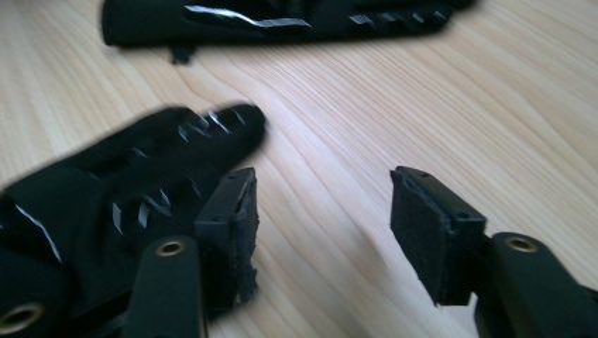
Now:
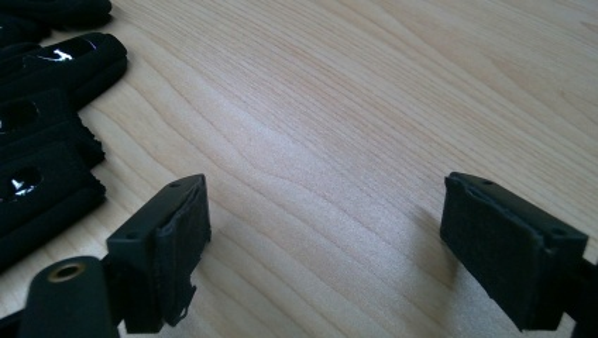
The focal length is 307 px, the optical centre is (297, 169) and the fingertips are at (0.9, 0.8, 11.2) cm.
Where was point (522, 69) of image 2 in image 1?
out of view
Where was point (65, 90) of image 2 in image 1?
[217, 166]
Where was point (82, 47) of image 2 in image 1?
[232, 119]
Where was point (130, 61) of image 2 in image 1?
[268, 131]
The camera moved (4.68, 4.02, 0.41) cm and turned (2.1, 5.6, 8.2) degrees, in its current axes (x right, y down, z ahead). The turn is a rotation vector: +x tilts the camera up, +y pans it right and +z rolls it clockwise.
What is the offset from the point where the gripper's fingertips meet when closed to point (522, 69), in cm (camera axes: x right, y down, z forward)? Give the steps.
Match in image 1: out of view, so can't triangulate
Estimated depth ≈ 14.3 cm
Right of the camera = (x - centre x) · depth / focal length = (522 - 297) · 14.3 / 307 = 10.5 cm
Down from the camera = (y - centre y) · depth / focal length = (69 - 169) · 14.3 / 307 = -4.7 cm
Offset = (right, down, depth) - fingertips = (10.5, -4.7, 14.3) - (0.9, 0.8, 11.2) = (9.6, -5.5, 3.1) cm
Between the fingers? no
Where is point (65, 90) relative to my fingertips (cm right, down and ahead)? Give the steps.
Match in image 1: (217, 166)
Lens distortion: small
With the camera's turn undone = (217, 166) rotated by (-2.1, -5.6, -8.2) degrees = (185, 191)
Parallax in x = 185 - 65 = 120 px
Pixels from centre = 185 - 297 = -112 px
Depth = (focal length · move right - pixels from centre · move ahead) / parallax = (307 · 4.68 - (-112) · 0.41) / 120 = (1436.76 - (-45.92)) / 120 = 1482.68 / 120 = 12.4 cm
Right of the camera = (x - centre x) · depth / focal length = (65 - 297) · 12.4 / 307 = -9.4 cm
Down from the camera = (y - centre y) · depth / focal length = (90 - 169) · 12.4 / 307 = -3.2 cm
Offset = (right, down, depth) - fingertips = (-9.4, -3.2, 12.4) - (0.9, 0.8, 11.2) = (-10.3, -4.0, 1.2) cm
Between the fingers? no
